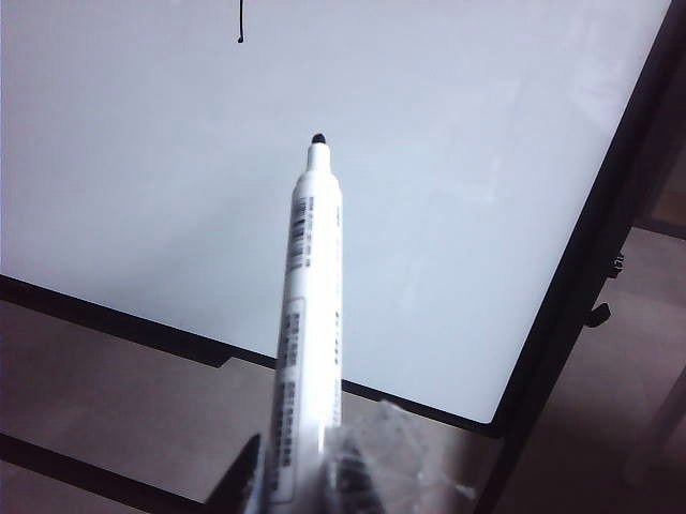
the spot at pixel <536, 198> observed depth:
42 centimetres
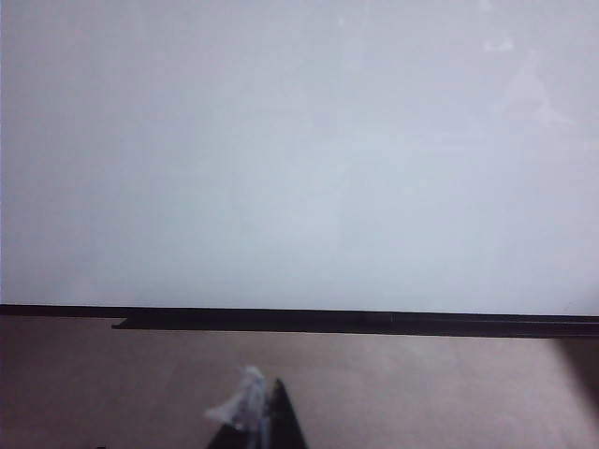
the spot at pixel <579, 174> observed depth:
43 centimetres
